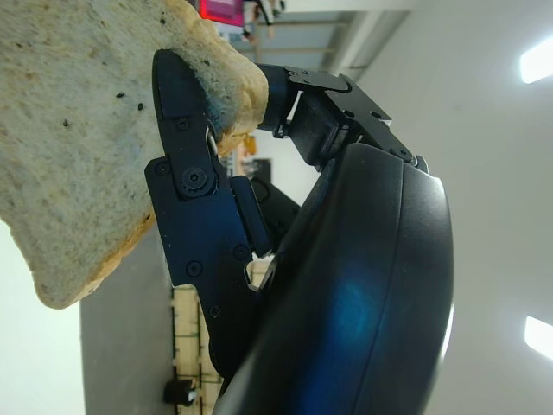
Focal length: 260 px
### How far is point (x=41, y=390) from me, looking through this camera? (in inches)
16.3

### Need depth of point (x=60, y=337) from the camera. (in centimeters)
46.4

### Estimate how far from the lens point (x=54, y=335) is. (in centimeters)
44.9

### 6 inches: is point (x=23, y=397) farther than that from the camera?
Yes

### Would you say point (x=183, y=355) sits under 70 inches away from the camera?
No

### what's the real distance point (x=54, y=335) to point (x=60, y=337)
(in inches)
0.7

